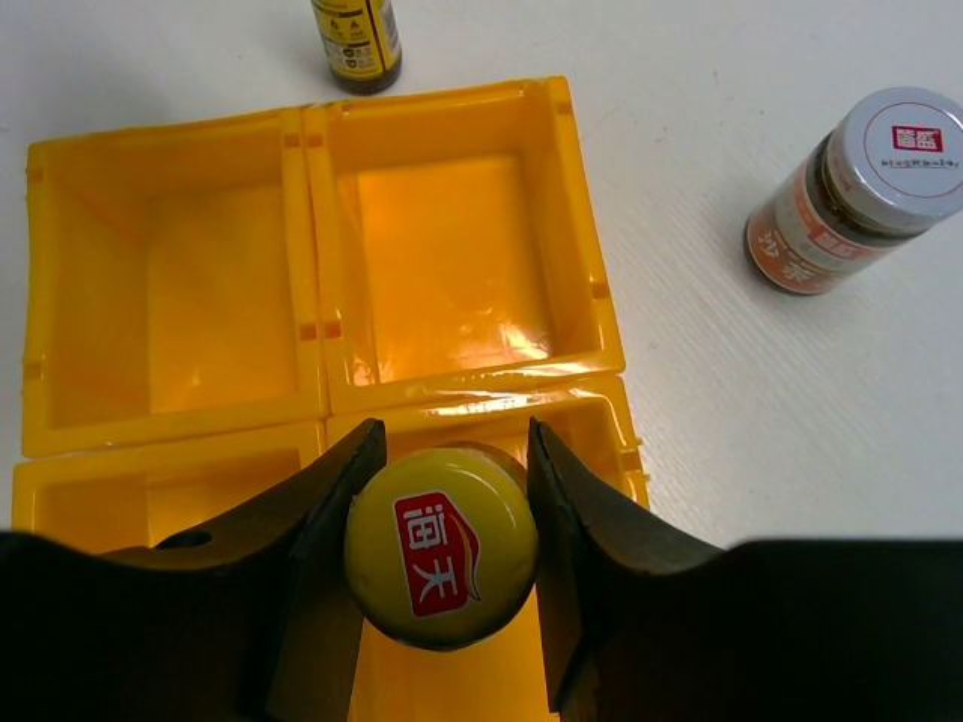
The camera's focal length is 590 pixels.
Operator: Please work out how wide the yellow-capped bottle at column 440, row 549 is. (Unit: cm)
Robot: 3.2 centimetres
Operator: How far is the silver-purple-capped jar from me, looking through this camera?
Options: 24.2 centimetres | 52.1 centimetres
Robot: 24.2 centimetres
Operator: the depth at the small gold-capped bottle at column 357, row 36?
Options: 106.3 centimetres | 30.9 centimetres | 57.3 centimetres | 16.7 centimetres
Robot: 30.9 centimetres
